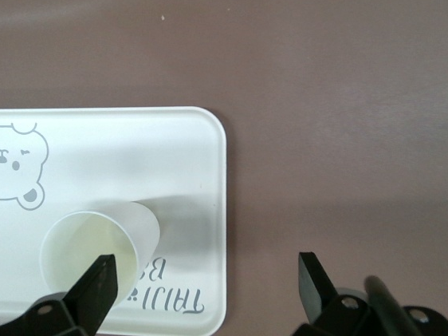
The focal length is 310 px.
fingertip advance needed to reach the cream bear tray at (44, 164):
16 centimetres
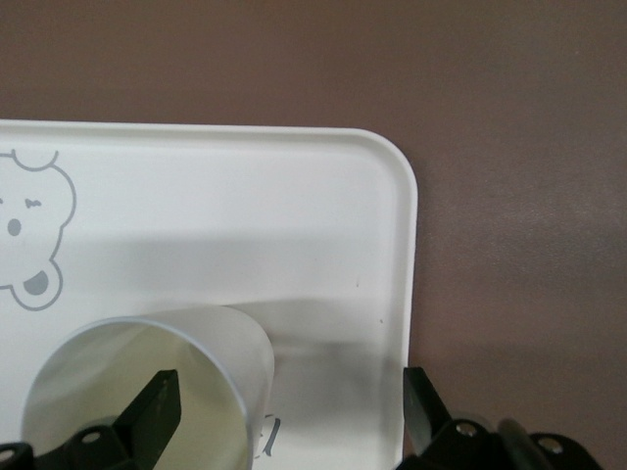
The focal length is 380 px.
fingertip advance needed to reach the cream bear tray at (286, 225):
4 centimetres
